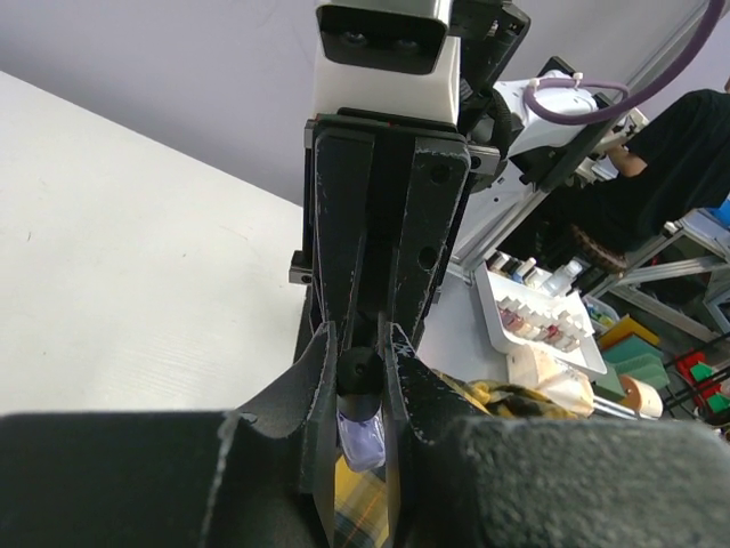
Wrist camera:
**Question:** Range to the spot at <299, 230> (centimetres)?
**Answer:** about 77.9 centimetres

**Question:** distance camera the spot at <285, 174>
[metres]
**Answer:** about 0.836 metres

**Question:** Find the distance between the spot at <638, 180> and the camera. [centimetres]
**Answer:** about 168.0 centimetres

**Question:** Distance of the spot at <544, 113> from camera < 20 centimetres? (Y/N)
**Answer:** N

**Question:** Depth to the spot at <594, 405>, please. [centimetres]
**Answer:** about 81.8 centimetres

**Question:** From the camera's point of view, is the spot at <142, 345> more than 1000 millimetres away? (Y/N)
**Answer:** N

